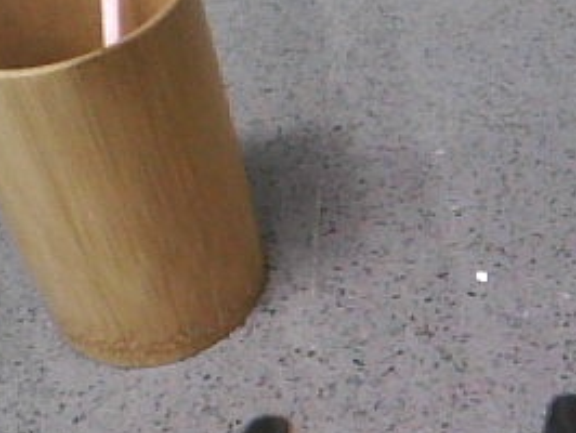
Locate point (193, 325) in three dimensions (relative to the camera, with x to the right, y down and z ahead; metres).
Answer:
(-0.031, 0.037, 0.368)

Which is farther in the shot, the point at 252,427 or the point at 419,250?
the point at 419,250

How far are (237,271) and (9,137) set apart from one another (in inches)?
3.81

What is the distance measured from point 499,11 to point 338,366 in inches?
8.78

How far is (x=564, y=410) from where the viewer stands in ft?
0.363

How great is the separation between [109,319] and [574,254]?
0.547 ft

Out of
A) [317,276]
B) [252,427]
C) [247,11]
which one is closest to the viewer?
[252,427]

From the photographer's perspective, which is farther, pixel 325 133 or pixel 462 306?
pixel 325 133

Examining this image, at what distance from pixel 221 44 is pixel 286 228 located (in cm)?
13.7

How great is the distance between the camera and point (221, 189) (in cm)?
34.4

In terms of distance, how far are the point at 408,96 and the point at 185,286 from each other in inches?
6.44

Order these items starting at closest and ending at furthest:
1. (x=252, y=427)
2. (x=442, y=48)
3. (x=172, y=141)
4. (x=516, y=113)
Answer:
(x=252, y=427) → (x=172, y=141) → (x=516, y=113) → (x=442, y=48)

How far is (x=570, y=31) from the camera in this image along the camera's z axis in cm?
48.7

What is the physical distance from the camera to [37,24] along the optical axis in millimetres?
356

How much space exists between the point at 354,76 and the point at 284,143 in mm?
53

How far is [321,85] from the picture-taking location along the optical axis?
1.588 feet

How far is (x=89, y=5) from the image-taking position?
360 mm

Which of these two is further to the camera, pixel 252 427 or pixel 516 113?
pixel 516 113

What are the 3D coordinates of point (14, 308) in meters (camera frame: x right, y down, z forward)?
(-0.100, 0.034, 0.410)

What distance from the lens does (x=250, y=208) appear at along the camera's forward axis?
1.221 ft

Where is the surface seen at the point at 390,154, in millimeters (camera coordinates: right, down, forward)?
(43, -26, 442)

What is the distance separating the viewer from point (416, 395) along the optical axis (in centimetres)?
35.2

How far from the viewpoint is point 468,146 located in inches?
17.29
